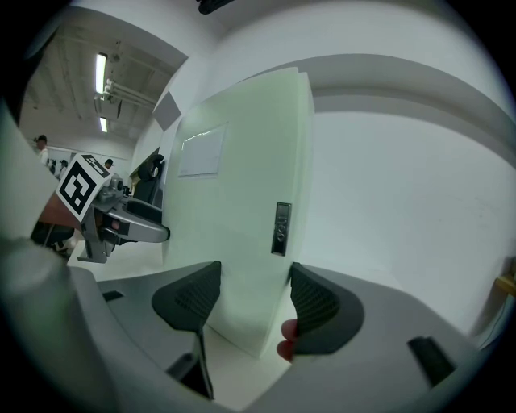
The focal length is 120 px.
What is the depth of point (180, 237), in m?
0.128
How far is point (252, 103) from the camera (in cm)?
9.8
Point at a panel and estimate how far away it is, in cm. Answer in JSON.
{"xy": [241, 209], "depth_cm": 9.5}
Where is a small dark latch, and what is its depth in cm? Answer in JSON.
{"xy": [280, 229], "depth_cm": 7.9}
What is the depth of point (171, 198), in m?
0.143
